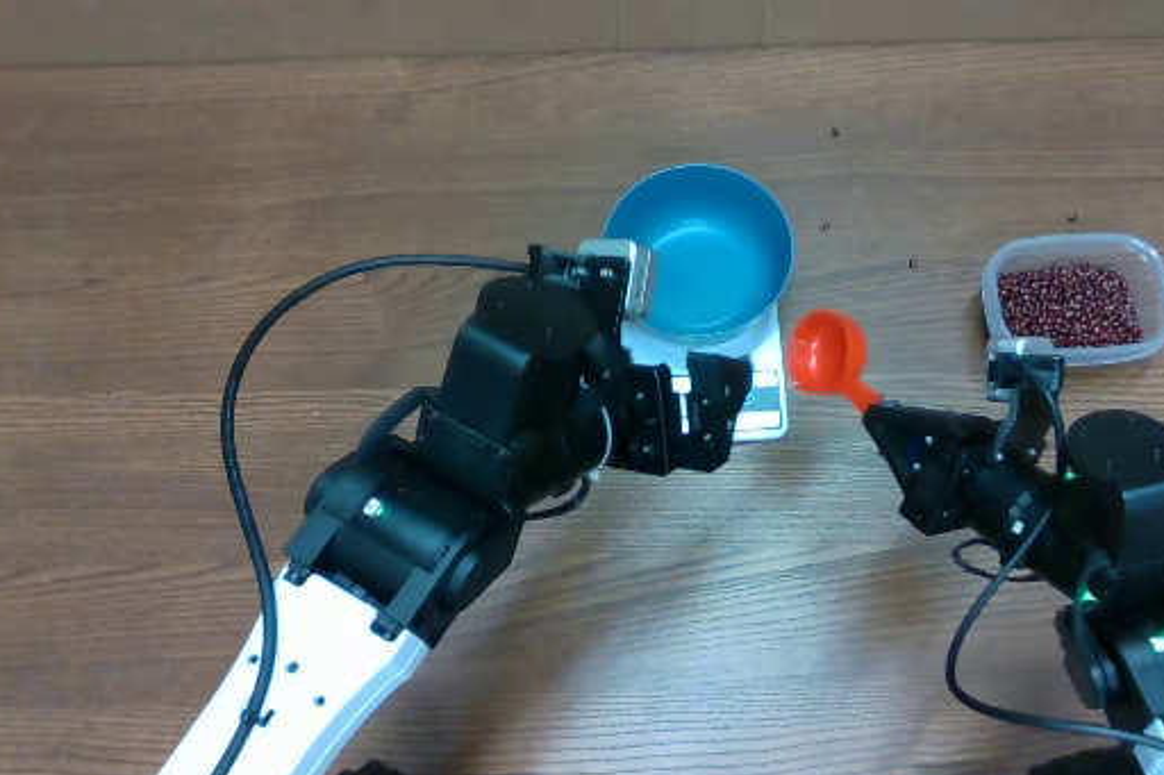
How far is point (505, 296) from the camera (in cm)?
47.8
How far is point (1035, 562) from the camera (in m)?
0.626
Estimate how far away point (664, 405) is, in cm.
56.7
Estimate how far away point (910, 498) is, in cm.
66.9
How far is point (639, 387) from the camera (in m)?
0.571
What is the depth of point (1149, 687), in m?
0.530
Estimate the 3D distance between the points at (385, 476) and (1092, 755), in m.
0.529
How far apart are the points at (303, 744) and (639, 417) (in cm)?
24.5
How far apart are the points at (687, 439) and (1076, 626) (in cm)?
23.8
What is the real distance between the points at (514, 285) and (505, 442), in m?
0.075
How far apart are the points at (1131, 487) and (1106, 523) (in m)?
0.034
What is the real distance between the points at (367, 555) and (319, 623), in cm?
3.3
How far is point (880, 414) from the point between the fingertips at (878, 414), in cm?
0.8
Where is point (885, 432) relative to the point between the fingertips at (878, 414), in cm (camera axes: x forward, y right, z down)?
-1.3, 0.2, 1.3
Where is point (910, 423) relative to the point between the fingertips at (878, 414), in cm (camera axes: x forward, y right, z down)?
-3.4, 1.5, 0.6
